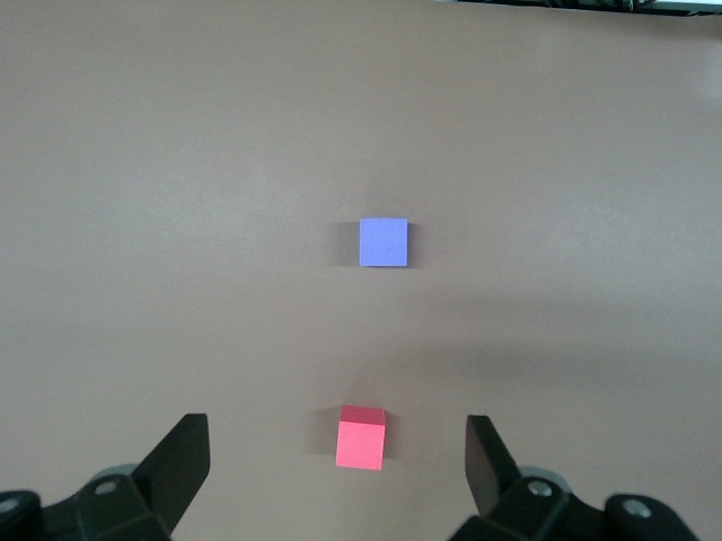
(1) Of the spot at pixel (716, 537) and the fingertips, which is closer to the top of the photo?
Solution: the fingertips
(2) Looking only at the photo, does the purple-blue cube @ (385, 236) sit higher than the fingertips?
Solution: yes
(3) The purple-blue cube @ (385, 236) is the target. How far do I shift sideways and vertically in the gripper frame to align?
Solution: 3.6 centimeters right, 7.7 centimeters up
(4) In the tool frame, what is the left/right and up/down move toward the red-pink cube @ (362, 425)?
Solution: 0.7 centimeters right, 17.0 centimeters down
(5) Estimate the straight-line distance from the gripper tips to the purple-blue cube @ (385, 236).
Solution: 40.8 centimeters
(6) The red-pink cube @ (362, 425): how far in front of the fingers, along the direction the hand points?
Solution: 39.4 centimeters
